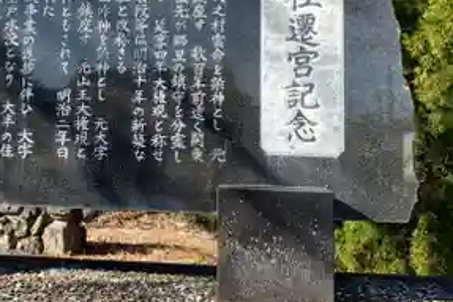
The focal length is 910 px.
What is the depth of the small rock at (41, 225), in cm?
944.5
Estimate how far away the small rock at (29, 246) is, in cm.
932.8
